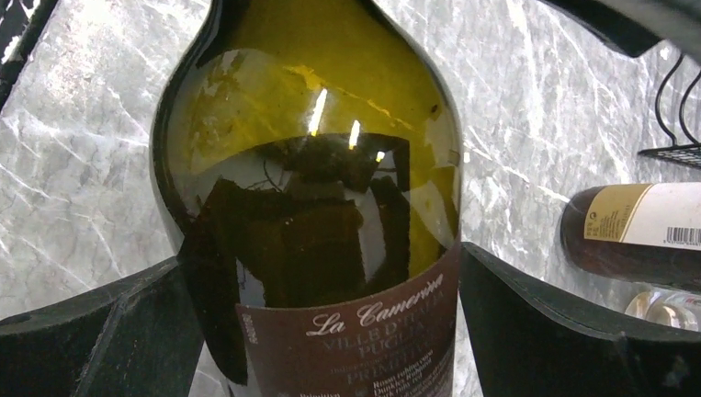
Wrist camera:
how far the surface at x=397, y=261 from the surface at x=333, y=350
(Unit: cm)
2.3 cm.
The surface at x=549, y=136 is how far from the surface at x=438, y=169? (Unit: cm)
27.9 cm.
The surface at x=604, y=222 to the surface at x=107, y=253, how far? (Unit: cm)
32.3 cm.
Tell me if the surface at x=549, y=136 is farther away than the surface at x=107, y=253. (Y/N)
Y.
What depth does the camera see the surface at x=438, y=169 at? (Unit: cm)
8.6 cm.
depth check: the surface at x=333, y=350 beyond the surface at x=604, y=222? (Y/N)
N.
